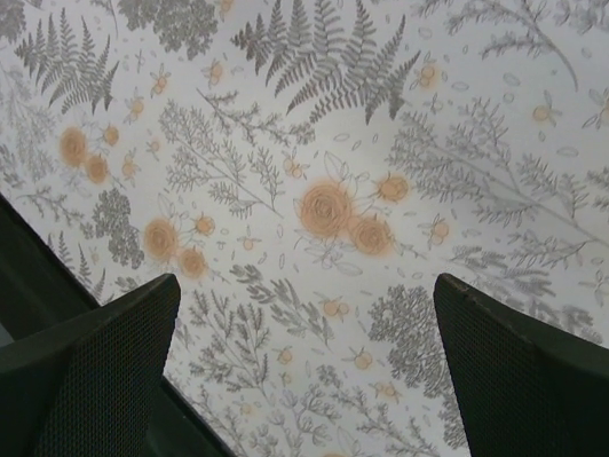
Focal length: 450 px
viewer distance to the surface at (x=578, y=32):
26.9 cm
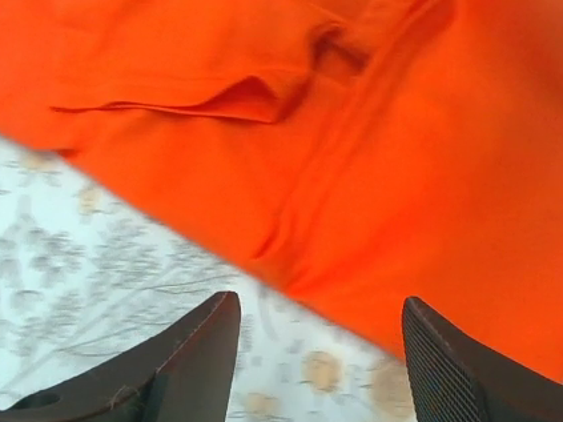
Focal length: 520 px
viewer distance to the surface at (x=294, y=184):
27.8 cm
